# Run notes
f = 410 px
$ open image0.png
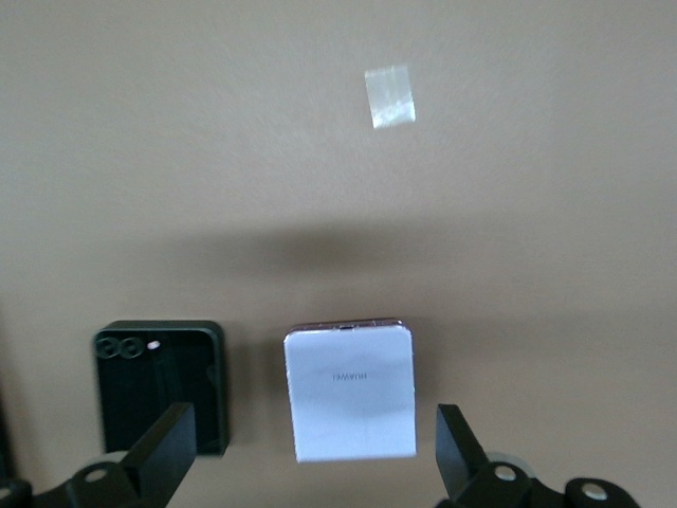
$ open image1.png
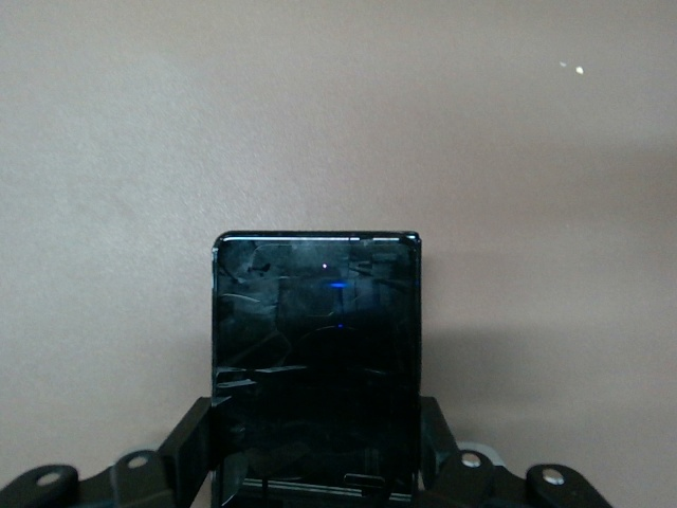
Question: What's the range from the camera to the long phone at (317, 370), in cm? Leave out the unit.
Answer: 13.0

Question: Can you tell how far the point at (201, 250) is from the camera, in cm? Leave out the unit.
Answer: 16.3

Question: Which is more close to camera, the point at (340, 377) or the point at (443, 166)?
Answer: point at (340, 377)

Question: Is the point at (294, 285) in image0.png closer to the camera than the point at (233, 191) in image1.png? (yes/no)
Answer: No

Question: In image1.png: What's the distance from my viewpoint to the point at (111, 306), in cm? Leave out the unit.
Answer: 15.9

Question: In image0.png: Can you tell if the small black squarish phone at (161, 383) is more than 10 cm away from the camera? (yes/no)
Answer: Yes

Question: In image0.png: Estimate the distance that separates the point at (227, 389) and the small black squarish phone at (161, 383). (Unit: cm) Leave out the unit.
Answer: 4.0

